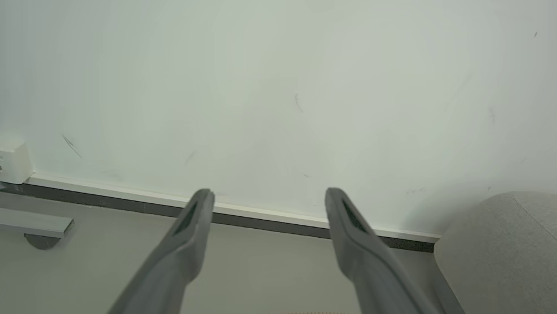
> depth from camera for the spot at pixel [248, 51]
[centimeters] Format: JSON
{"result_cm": 52.2}
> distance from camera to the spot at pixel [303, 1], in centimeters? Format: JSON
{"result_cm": 48.7}
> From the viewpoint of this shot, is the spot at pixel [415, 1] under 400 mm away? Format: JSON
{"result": false}
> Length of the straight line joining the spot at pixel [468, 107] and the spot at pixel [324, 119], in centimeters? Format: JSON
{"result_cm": 31.0}
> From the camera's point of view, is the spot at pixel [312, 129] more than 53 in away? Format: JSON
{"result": false}
